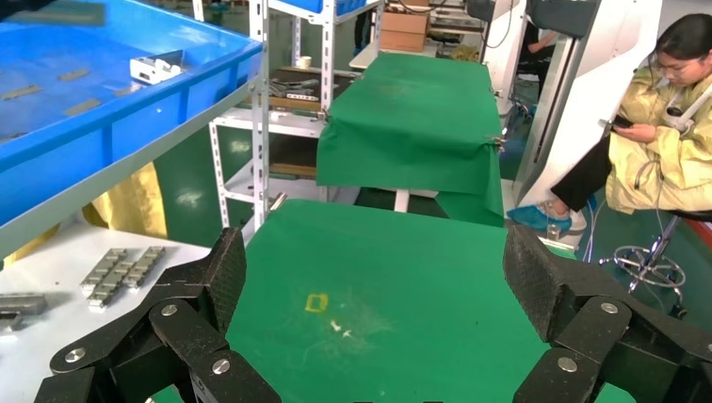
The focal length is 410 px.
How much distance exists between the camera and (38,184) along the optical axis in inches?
10.60

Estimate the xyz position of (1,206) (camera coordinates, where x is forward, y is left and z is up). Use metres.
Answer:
(0.247, 0.221, -0.003)

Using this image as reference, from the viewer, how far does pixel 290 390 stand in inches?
17.19

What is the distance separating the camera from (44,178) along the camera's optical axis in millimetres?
273

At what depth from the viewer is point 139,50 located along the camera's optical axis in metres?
0.583

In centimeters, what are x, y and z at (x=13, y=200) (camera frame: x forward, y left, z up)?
(25.3, 21.8, 0.1)

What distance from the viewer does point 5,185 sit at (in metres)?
0.244

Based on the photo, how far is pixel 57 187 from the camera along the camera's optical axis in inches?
11.31

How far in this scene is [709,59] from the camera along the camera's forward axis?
1.552m

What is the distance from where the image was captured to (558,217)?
2072 mm

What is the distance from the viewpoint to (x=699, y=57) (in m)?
1.561

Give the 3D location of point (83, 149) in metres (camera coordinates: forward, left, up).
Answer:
(0.299, 0.203, 0.039)
